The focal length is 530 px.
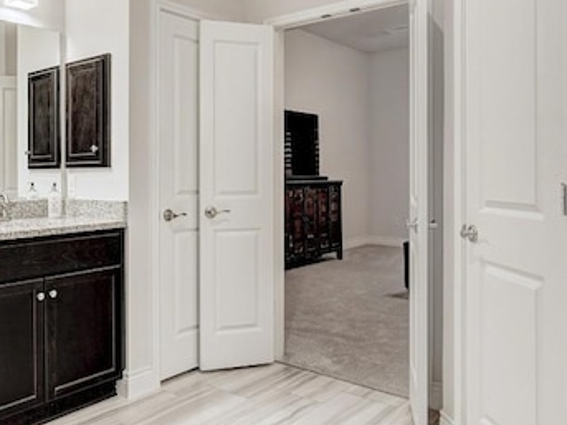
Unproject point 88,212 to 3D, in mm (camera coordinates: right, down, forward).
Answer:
(-1153, -1, 3036)

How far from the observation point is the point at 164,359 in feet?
10.4

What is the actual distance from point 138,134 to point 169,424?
1509 millimetres

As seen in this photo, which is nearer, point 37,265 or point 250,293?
point 37,265

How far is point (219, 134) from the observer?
10.8 ft

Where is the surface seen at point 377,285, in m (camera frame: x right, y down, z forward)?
(0.96, 0.74, 5.82)

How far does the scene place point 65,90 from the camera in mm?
3102

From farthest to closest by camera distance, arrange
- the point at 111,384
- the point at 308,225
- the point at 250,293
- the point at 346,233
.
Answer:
the point at 346,233
the point at 308,225
the point at 250,293
the point at 111,384

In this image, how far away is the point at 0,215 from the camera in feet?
9.47

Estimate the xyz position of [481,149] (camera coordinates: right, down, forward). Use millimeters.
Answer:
(764, -253, 2169)

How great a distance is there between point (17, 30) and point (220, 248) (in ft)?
5.89

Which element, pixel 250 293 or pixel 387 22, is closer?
pixel 250 293

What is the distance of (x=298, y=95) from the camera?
726cm

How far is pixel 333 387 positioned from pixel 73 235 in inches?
67.0

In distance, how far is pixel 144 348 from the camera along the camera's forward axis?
9.91ft

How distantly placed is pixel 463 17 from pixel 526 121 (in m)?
0.61

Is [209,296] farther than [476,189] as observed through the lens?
Yes

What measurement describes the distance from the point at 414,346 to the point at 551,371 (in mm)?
879

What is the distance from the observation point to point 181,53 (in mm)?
3123

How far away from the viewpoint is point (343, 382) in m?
3.29

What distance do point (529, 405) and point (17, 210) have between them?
8.76 feet

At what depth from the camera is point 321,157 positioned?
7.82m

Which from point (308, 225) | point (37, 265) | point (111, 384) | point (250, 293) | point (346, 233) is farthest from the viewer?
point (346, 233)
